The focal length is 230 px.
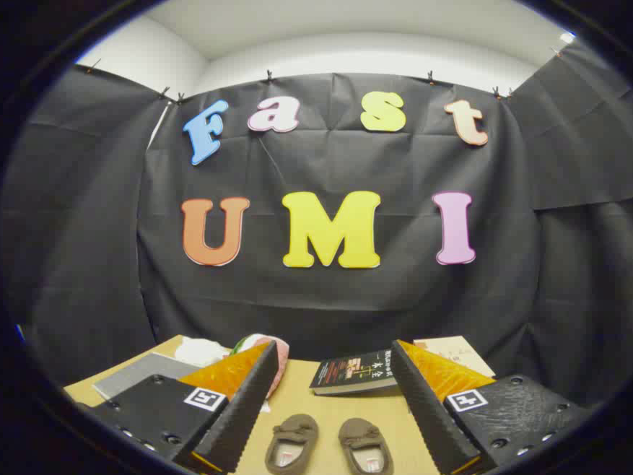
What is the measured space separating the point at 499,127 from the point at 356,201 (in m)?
0.83

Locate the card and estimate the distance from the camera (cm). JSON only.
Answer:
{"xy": [453, 351], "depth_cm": 45.5}

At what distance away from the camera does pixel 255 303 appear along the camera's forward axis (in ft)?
2.75

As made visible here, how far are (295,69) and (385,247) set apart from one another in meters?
1.09

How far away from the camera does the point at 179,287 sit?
0.87 meters

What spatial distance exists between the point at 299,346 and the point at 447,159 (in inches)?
39.80

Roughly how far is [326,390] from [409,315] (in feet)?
1.46

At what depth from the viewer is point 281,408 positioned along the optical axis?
41.5cm

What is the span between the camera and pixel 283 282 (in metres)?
0.83

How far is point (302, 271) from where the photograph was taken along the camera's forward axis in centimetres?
82.9

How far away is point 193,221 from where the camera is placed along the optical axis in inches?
35.96

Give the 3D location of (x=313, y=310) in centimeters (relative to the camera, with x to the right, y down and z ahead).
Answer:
(-1.5, 30.2, 80.3)

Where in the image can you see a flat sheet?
[137, 375]

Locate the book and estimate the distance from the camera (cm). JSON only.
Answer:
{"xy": [354, 373], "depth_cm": 50.0}

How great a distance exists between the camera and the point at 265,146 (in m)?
0.89

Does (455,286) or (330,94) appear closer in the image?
(455,286)

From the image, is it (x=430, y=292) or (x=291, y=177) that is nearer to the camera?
(x=430, y=292)

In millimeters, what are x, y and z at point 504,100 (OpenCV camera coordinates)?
(935, -841, 675)

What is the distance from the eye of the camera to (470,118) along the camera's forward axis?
2.386 ft
